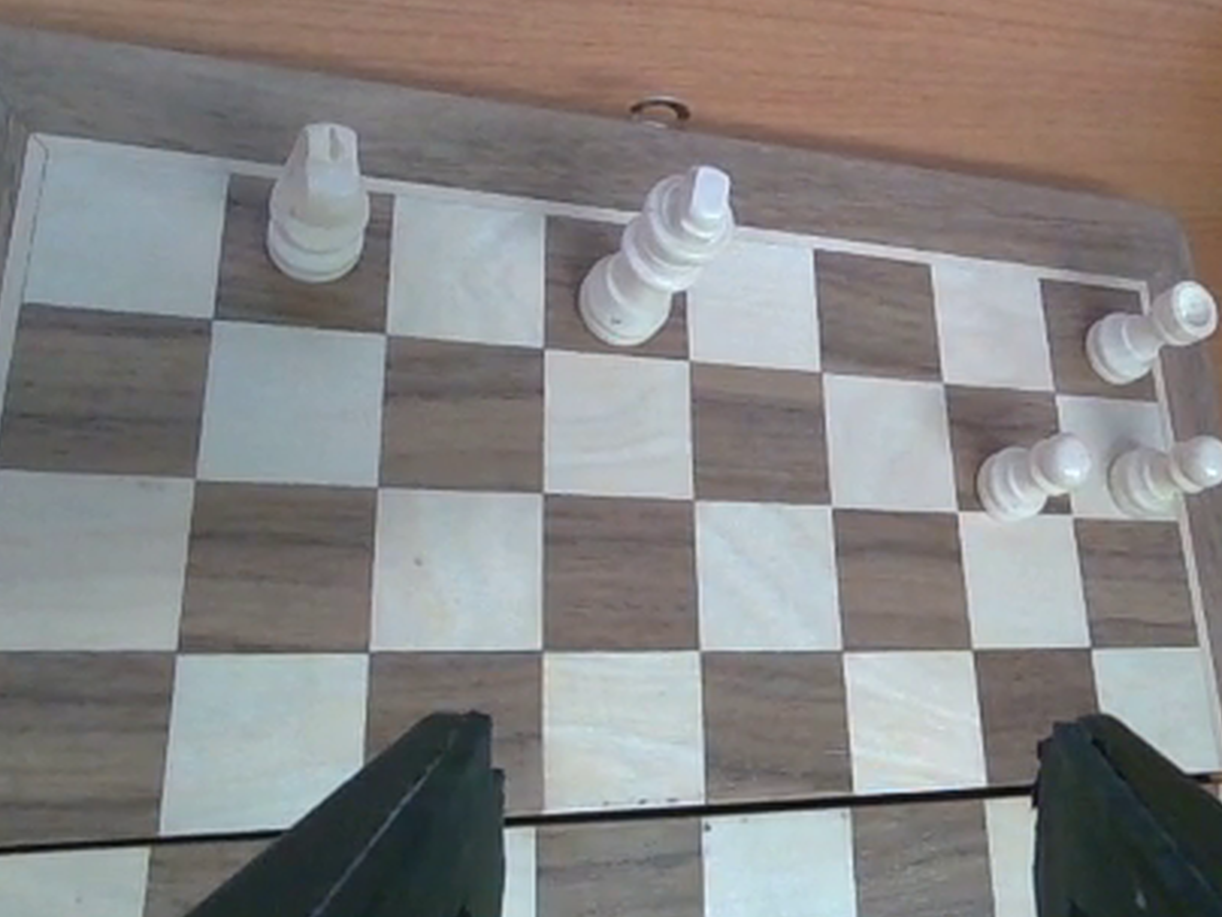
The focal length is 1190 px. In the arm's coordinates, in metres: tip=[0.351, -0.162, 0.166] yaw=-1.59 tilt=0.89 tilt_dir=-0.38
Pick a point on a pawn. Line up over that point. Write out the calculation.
Pawn: at (1123, 343)
Where the gripper would land: (477, 817)
Gap right in the image ≈ 0.140 m
Gap up in the image ≈ 0.107 m
Image right, in the arm's axes = (cos(yaw), sin(yaw)) = (cos(-1.59), sin(-1.59)) = (-0.019, -1.000)
Image up, in the arm's axes = (-sin(yaw), cos(yaw)) = (1.000, -0.019)
Move = gap right · image right + gap up · image up = 0.140 · (-0.019, -1.000) + 0.107 · (1.000, -0.019) = (0.104, -0.142) m
New position = tip + move = (0.351, -0.162) + (0.104, -0.142) = (0.455, -0.304) m
Distance to move = √(0.104² + (-0.142)²) = 0.176 m
Lined up before the move (within 0.02 m)? 0.176 ≥ 0.02, so no
